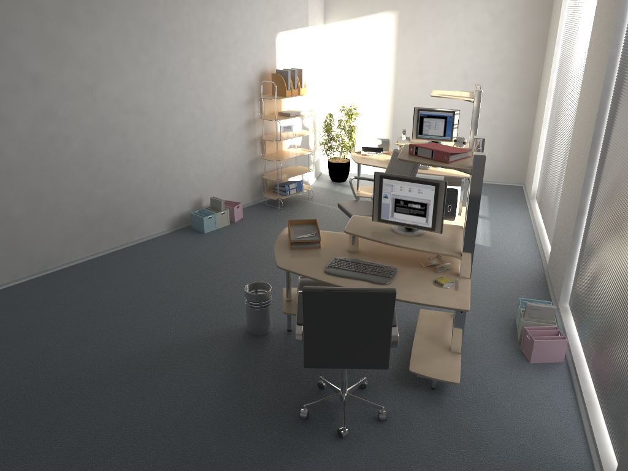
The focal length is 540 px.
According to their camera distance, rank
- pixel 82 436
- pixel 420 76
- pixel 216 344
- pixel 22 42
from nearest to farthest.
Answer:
pixel 82 436, pixel 216 344, pixel 22 42, pixel 420 76

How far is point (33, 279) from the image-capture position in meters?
5.15

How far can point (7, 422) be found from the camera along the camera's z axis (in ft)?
11.1

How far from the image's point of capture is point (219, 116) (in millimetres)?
6343

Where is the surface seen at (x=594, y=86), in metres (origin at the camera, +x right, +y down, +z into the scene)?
(2.15, -1.14, 4.17)

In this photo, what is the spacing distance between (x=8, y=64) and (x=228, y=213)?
8.75 feet

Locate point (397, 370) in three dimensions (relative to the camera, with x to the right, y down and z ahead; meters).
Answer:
(0.60, 0.96, 3.88)

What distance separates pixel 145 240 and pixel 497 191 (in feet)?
15.5

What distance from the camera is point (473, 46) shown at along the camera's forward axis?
7.33m

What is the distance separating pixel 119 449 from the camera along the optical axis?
3185 millimetres

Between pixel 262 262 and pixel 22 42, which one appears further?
pixel 262 262

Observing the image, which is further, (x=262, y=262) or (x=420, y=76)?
(x=420, y=76)

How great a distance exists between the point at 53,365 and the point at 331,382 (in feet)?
6.60

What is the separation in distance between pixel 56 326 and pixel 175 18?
3.27 meters

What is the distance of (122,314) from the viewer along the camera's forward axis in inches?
180

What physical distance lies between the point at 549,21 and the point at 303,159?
3.64m

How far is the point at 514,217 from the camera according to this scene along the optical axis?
6666 mm

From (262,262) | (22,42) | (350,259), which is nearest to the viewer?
(350,259)

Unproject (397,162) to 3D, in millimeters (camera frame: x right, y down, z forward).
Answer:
(831, -727, 5440)

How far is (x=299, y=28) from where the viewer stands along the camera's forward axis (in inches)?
272

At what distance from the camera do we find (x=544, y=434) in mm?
3298

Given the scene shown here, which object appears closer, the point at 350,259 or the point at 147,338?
the point at 350,259

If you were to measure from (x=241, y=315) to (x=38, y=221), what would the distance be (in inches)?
86.9
